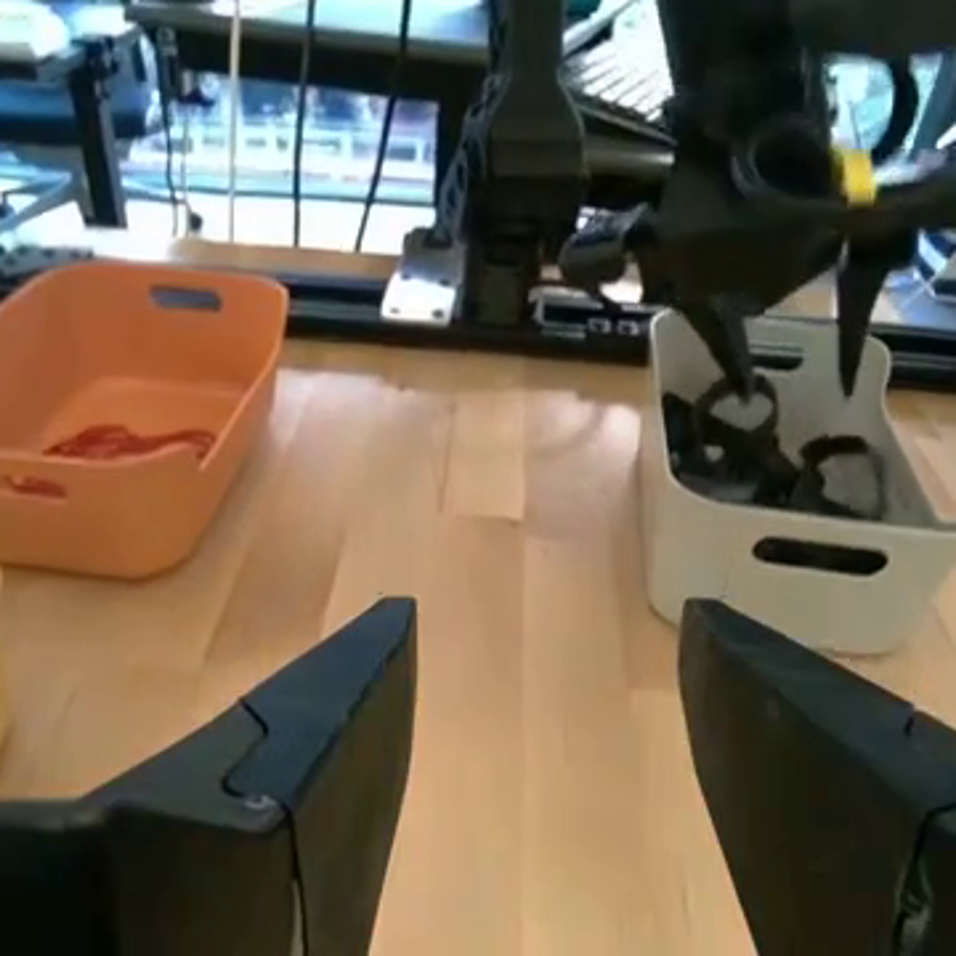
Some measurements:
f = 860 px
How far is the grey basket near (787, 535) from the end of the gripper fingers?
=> Something like 28.0 centimetres.
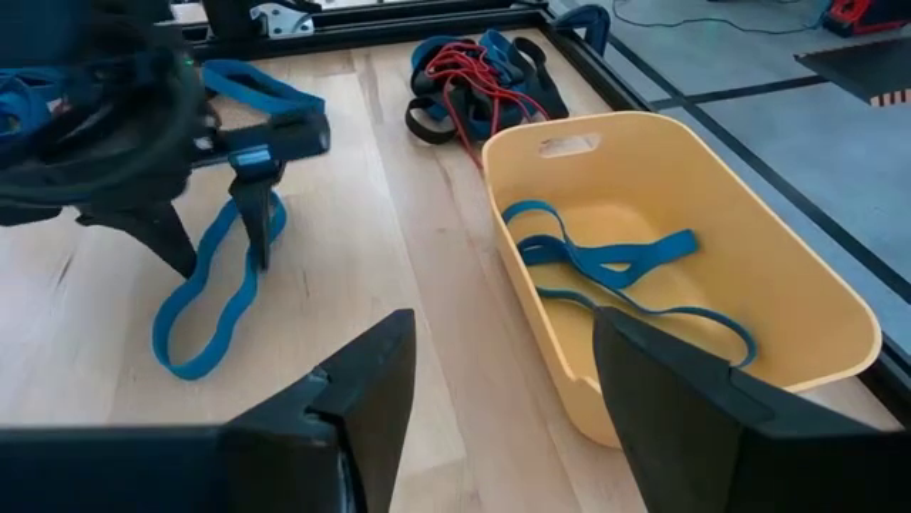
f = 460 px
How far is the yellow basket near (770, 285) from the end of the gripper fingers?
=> Something like 22.4 centimetres.
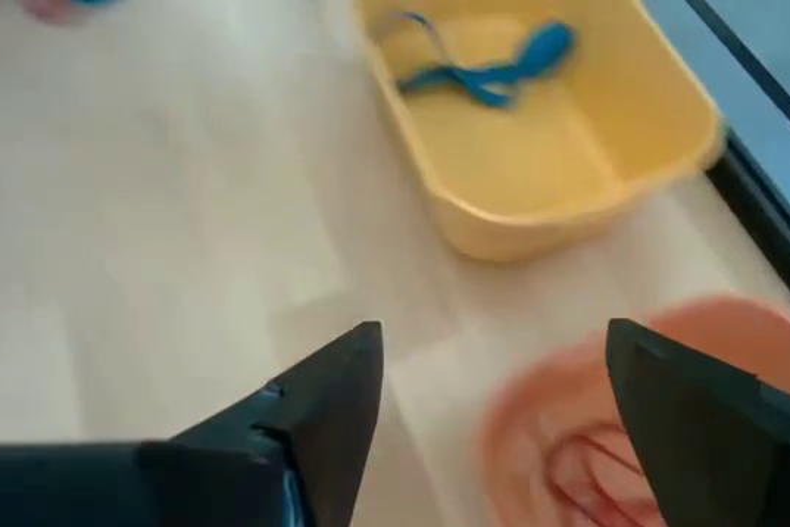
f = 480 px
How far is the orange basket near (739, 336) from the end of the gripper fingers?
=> Something like 15.3 centimetres.
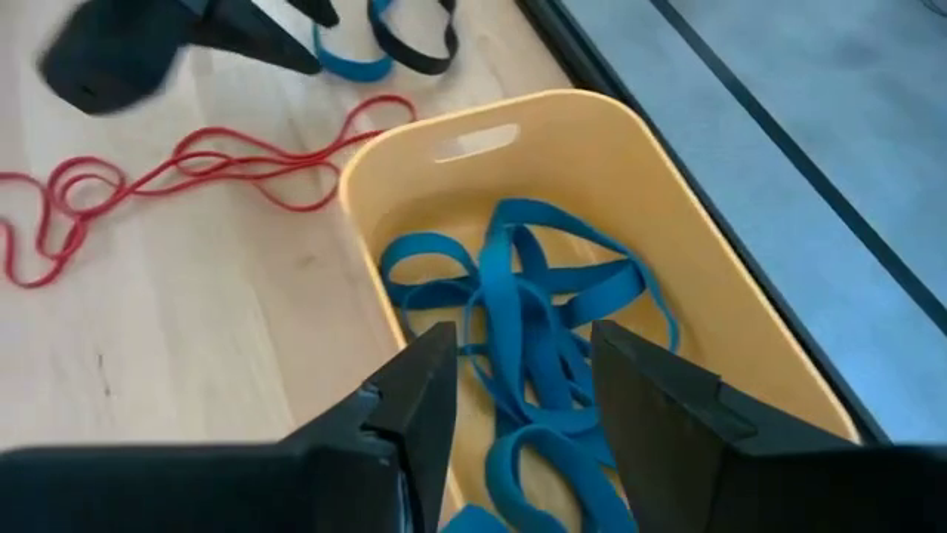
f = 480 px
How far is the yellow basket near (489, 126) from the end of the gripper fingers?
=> Something like 14.1 centimetres.
